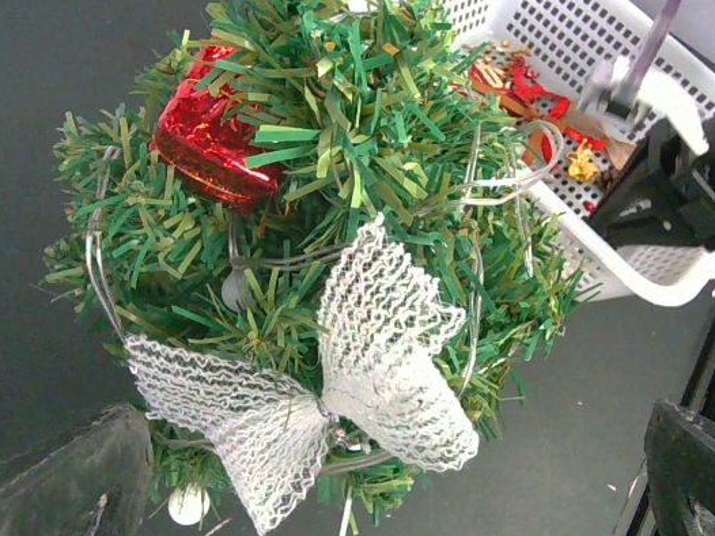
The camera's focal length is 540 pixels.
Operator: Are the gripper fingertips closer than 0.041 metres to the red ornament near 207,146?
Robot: No.
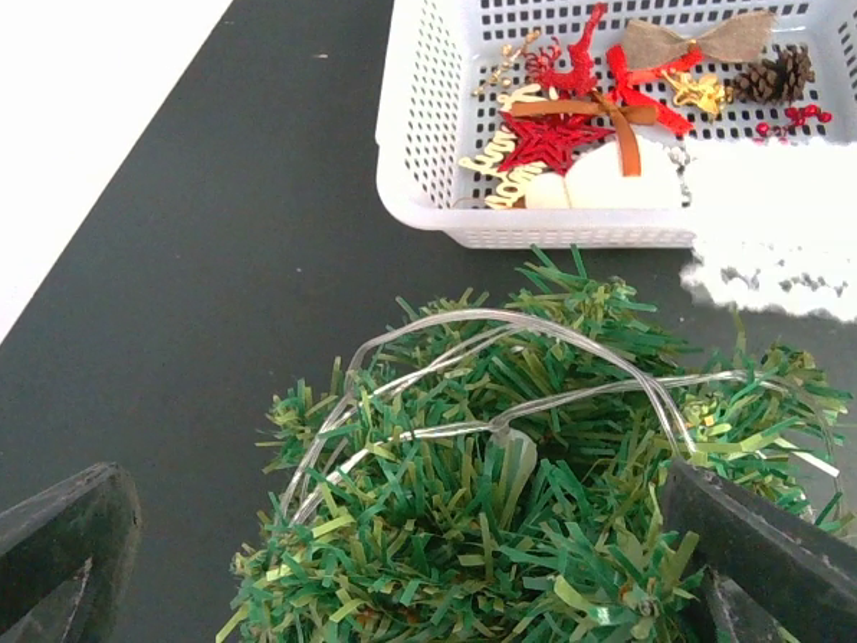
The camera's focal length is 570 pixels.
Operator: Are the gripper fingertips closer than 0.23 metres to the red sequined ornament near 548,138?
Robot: No.
